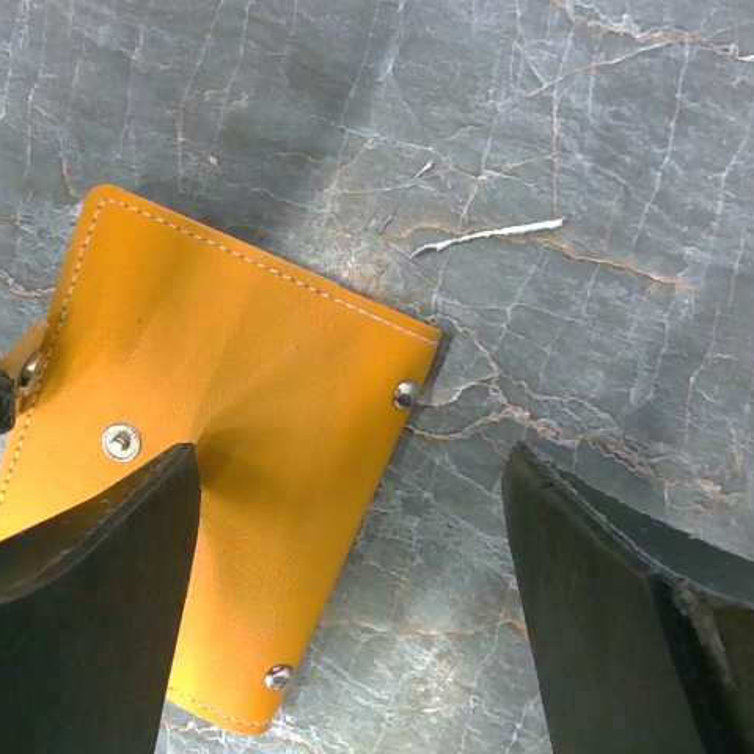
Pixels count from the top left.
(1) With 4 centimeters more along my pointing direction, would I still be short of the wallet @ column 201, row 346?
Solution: no
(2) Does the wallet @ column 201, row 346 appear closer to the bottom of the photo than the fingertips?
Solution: No.
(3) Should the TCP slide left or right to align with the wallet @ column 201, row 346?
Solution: To reach the wallet @ column 201, row 346, the hand has to go left.
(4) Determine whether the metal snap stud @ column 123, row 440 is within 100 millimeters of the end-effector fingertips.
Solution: yes
